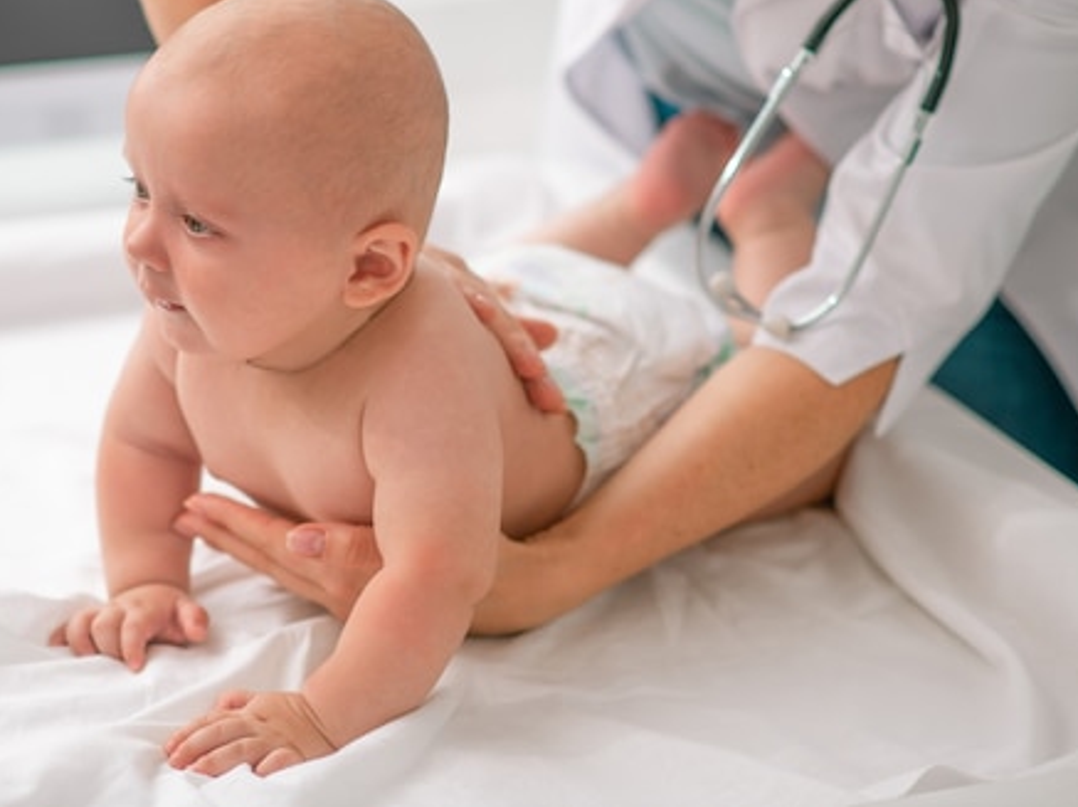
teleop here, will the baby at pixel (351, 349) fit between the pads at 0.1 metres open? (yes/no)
no
